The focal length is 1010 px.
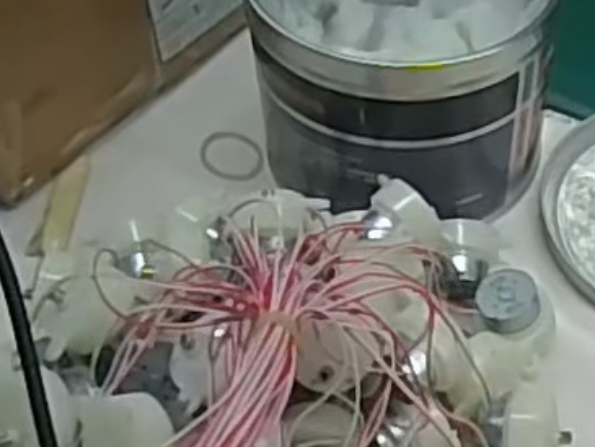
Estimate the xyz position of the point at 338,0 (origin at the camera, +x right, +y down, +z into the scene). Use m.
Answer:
(0.020, -0.104, 0.480)

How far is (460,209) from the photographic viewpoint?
0.433 meters

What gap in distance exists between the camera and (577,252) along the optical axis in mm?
430

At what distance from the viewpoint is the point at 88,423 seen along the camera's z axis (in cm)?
34.3

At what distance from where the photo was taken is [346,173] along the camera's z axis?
0.429 metres

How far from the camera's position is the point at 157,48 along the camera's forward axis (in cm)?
49.1

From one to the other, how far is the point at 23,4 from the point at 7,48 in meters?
0.019

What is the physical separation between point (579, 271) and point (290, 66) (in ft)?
0.490

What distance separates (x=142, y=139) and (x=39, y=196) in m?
0.053

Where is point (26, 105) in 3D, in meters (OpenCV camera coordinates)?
(-0.109, -0.049, 0.443)

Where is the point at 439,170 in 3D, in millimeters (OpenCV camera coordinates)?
(60, -23, 428)

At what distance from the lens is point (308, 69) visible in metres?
0.395

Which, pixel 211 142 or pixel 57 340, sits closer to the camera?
pixel 57 340

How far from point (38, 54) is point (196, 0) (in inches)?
3.57

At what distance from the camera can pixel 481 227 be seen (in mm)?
416

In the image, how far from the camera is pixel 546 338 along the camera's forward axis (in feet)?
1.304

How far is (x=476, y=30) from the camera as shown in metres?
0.453

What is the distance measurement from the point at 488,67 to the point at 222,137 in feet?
0.476

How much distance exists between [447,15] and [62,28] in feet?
0.552
